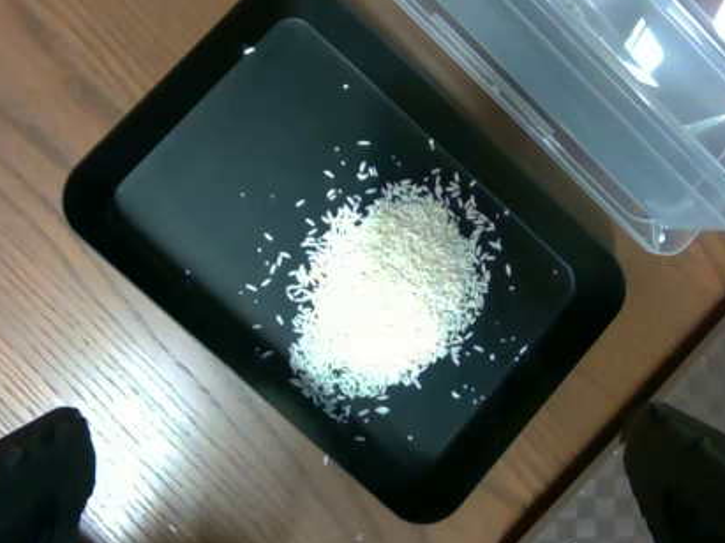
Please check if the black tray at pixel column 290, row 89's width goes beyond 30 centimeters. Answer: No
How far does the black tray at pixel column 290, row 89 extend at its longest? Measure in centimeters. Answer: 29.5 centimeters
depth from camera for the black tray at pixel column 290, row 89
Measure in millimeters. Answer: 348 millimeters
